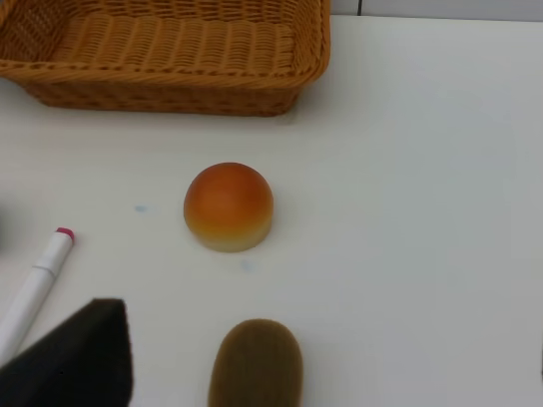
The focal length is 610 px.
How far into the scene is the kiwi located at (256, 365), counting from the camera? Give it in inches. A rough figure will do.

Approx. 14 inches.

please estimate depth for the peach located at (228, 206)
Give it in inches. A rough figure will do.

Approx. 17 inches.

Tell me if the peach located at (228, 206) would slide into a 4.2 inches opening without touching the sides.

Yes.

